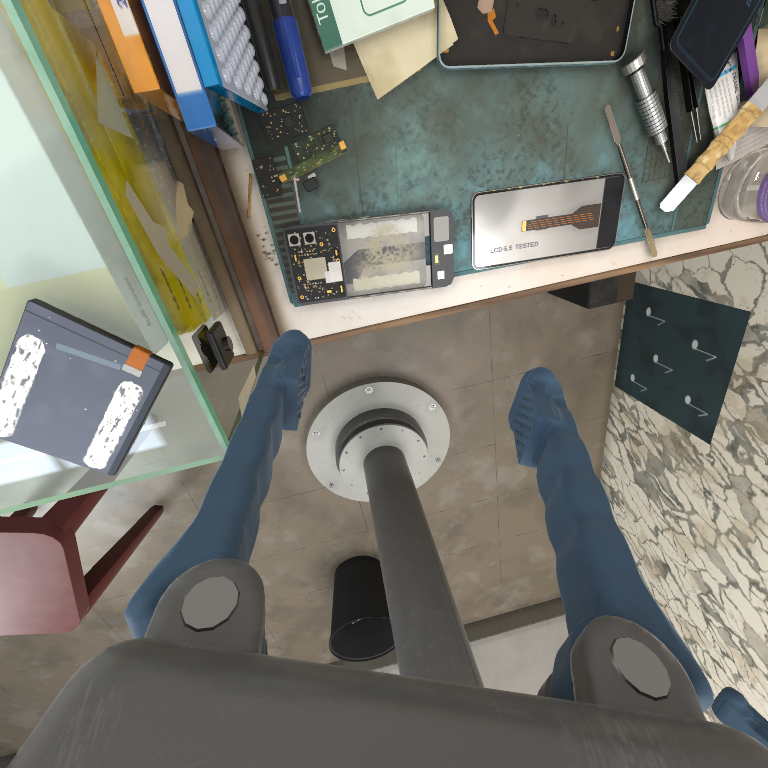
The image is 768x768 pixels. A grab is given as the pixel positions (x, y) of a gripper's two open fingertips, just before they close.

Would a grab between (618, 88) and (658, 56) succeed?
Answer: No

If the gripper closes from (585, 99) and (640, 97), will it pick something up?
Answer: No

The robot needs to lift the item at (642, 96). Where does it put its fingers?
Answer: [[629, 130], [663, 99]]

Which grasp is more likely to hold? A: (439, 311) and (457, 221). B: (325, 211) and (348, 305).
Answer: B

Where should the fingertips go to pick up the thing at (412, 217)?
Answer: [[364, 302], [377, 207]]

